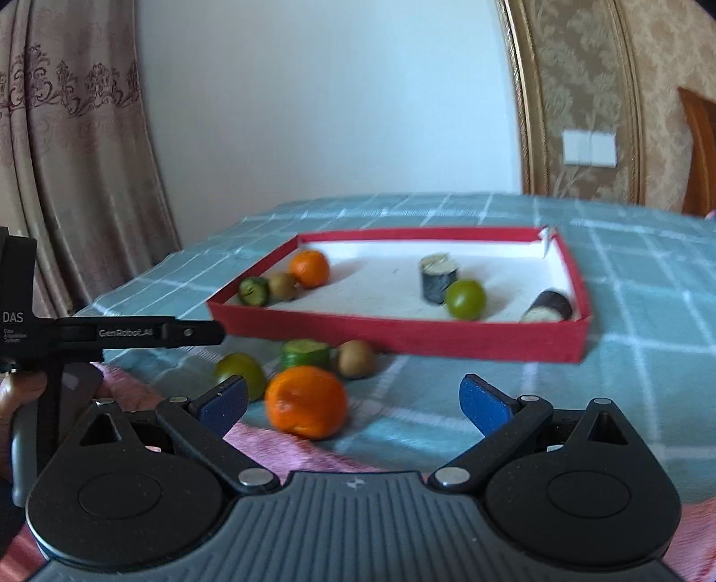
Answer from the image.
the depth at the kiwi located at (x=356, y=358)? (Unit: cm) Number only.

21.4

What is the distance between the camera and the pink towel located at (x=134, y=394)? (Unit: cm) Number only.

21.1

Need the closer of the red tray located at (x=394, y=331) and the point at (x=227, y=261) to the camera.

red tray located at (x=394, y=331)

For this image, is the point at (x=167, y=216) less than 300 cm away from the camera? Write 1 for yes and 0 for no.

1

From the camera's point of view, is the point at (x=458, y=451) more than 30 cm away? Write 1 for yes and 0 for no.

0

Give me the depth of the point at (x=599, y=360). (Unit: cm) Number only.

18.7

